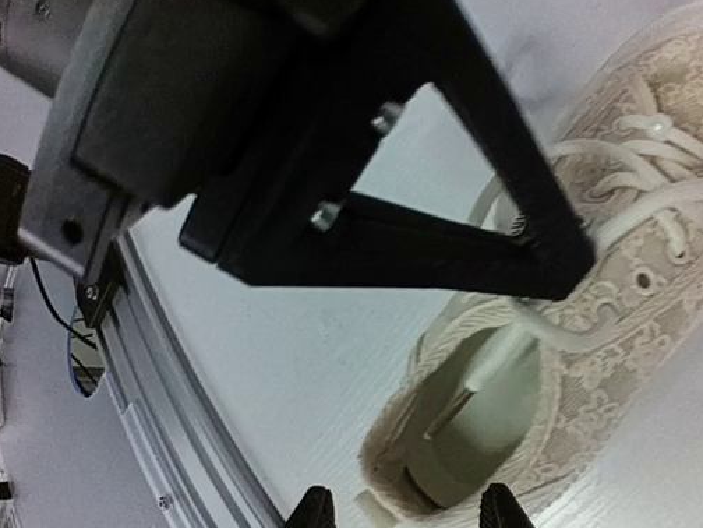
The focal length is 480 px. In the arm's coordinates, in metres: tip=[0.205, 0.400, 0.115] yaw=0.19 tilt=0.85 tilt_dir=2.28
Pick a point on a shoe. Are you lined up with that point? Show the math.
Shoe: at (679, 155)
Spot straight below the gripper: (496, 463)
Offset right in the picture ~ 0.066 m
Offset up in the picture ~ 0.092 m
Picture right, in the arm's axes = (cos(yaw), sin(yaw)) = (cos(0.19), sin(0.19)) = (0.982, 0.189)
Picture up, in the arm's axes = (-sin(yaw), cos(yaw)) = (-0.189, 0.982)
Move = offset right * picture right + offset up * picture up = 0.066 * (0.982, 0.189) + 0.092 * (-0.189, 0.982) = (0.047, 0.103) m
Target = tip + move = (0.205, 0.400) + (0.047, 0.103) = (0.252, 0.503) m
Length of the move = sqrt(0.047**2 + 0.103**2) = 0.113 m
Lined up (within 0.02 m)? 0.113 >= 0.02, so no
